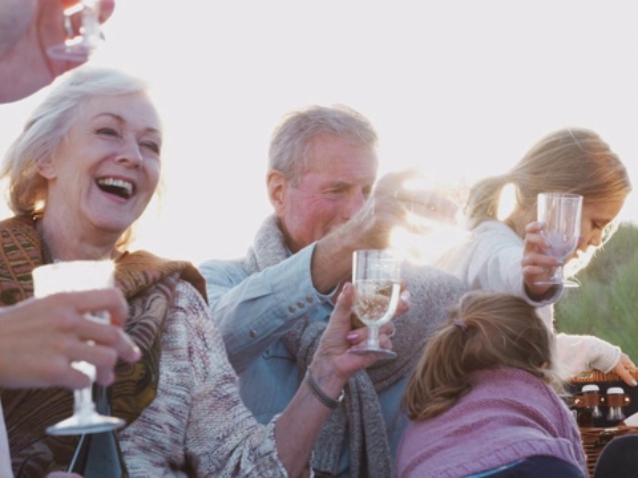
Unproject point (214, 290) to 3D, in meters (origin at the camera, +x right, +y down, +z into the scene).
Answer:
(-0.38, 0.19, 4.50)

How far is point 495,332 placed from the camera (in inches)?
164

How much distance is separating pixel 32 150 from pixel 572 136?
200 centimetres

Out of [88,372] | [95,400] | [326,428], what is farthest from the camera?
[326,428]

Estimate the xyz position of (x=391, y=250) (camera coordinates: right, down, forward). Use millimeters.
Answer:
(205, 32, 3483)

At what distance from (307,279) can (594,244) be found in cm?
118

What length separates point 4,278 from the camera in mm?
3474

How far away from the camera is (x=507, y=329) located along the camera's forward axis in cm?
419

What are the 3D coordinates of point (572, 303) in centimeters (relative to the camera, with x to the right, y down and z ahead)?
(278, 71, 1349)

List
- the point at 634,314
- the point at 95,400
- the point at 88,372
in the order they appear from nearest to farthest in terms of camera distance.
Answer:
the point at 88,372, the point at 95,400, the point at 634,314

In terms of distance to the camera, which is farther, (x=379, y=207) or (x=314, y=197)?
(x=314, y=197)

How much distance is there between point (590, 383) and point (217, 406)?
5.43ft

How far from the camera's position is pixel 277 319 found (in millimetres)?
3994

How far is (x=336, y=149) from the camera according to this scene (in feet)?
15.5

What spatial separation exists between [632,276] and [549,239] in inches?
391

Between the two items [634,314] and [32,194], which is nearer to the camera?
[32,194]

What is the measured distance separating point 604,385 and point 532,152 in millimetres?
929

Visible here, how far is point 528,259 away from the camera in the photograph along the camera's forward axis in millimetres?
3706

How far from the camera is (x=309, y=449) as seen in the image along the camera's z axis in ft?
11.7

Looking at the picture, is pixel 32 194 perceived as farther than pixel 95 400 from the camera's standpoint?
Yes

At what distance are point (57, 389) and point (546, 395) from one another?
165cm

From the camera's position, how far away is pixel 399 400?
443 centimetres

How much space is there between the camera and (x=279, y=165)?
15.8 feet
